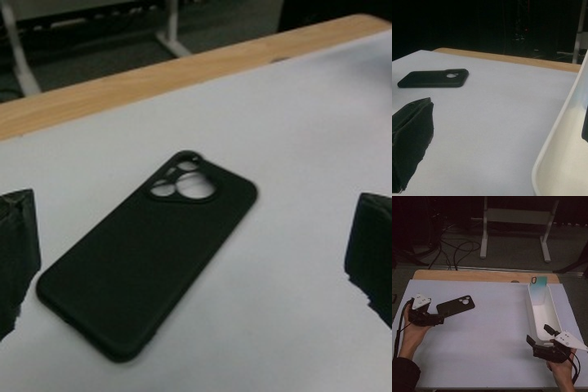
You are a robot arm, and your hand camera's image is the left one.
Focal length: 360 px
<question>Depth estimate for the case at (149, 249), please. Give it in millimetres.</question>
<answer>231 millimetres.</answer>
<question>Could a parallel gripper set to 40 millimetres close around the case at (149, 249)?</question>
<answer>No.</answer>
